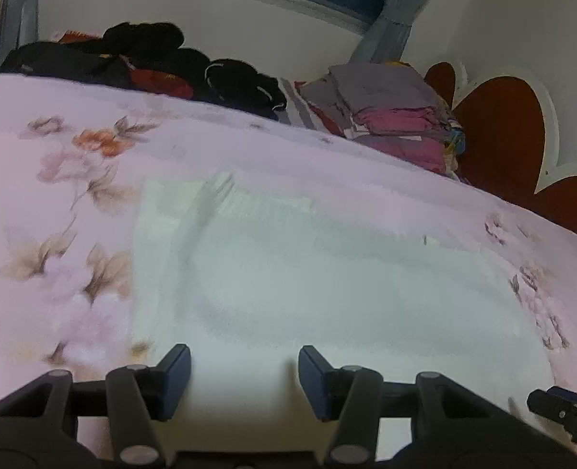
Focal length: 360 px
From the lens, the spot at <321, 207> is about 14 inches away.
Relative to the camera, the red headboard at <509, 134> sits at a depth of 51 inches.
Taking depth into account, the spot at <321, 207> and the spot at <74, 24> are 71 inches apart.
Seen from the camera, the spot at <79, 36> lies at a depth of 43 inches.
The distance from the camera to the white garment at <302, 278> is 10 inches.
